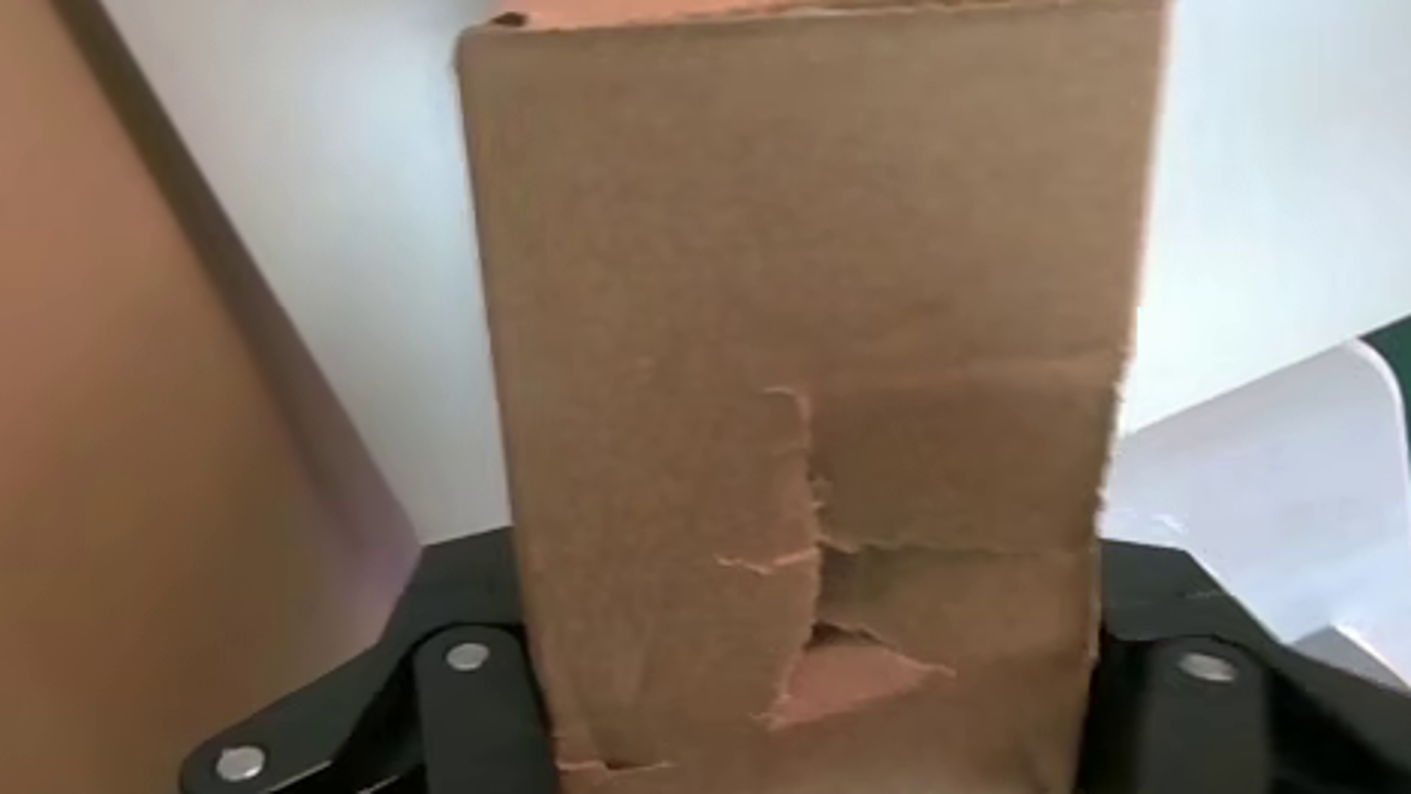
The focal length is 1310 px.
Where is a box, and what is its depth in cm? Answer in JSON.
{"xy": [807, 73], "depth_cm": 9.5}
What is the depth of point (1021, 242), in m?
0.100
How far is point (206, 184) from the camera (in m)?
0.333
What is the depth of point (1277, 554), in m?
0.960
